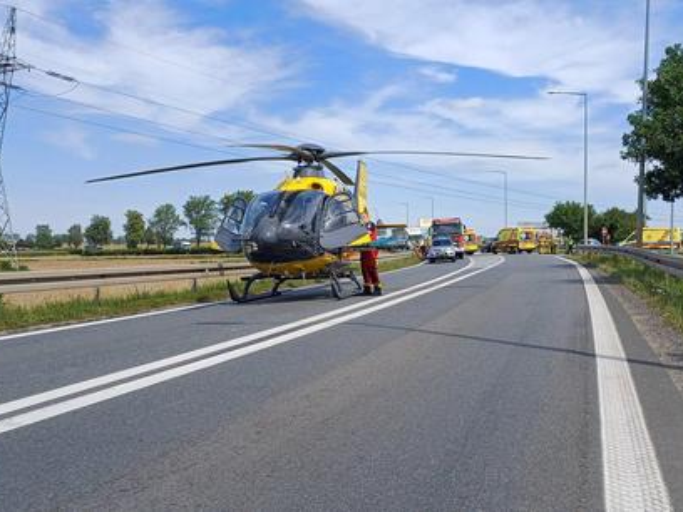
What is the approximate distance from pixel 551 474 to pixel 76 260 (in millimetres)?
72772

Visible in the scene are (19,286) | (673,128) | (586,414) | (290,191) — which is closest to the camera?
(586,414)

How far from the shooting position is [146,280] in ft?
56.8

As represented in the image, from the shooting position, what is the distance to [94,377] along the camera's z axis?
729 cm

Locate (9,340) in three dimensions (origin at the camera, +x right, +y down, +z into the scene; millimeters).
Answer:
(-3968, 1013, 10236)

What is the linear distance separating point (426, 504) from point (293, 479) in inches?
30.4

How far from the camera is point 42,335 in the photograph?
10705 millimetres

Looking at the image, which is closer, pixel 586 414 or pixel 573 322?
pixel 586 414

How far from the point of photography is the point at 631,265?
2600 cm

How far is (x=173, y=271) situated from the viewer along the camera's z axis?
18.2 metres

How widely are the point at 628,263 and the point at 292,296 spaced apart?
1436cm

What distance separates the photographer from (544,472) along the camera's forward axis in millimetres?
4404

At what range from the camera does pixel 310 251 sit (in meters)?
16.0

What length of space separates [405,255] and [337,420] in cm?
4359

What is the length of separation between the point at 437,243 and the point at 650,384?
39.6 m

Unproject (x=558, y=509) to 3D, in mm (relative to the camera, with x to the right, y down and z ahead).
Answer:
(1023, 1198, 3855)

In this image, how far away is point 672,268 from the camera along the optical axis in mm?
16268

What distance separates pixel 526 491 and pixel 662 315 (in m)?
9.10

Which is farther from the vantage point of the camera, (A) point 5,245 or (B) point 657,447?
(A) point 5,245

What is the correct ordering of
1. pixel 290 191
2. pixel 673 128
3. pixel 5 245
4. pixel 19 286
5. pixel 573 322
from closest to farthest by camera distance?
1. pixel 573 322
2. pixel 19 286
3. pixel 290 191
4. pixel 673 128
5. pixel 5 245

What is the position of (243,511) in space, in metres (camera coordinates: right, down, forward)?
(-0.45, 1.18, 3.89)

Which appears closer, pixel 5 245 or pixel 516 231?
pixel 5 245

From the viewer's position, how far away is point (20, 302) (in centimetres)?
1738
